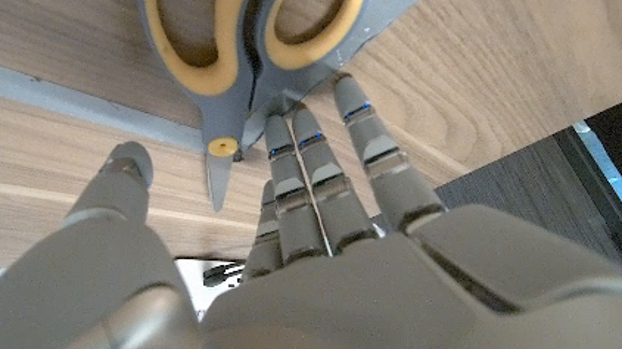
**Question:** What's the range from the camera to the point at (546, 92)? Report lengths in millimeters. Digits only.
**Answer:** 238

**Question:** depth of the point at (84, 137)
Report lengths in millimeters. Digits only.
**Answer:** 163

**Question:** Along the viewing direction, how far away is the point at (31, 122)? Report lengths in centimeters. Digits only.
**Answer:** 14.4

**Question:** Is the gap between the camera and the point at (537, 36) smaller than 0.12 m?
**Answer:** no

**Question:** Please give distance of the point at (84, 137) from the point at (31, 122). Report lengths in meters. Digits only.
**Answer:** 0.025

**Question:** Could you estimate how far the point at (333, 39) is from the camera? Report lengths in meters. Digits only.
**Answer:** 0.139

